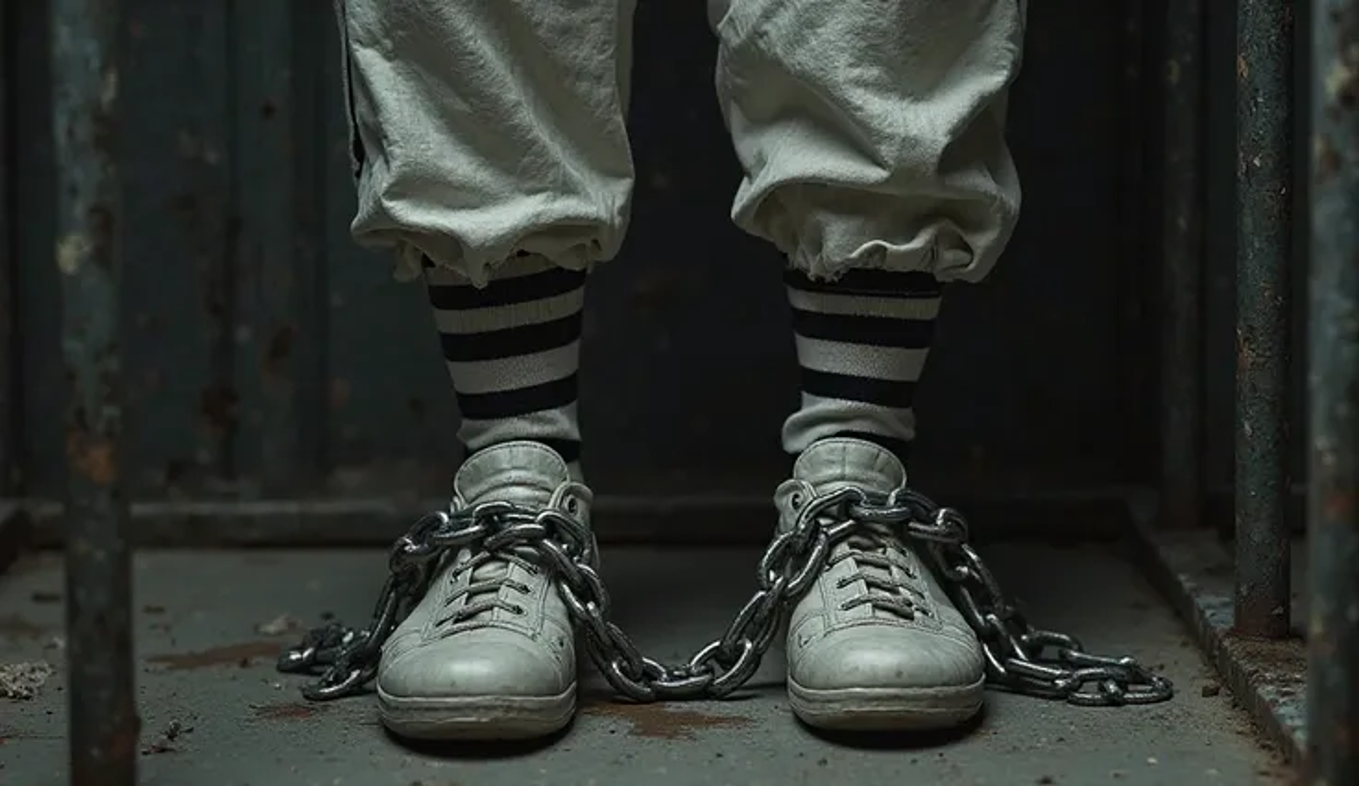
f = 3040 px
Query: Work out how far the shoe tongue at [850, 467] is from the camera's viewpoint. A rough figure will do.
Result: 1.8 meters
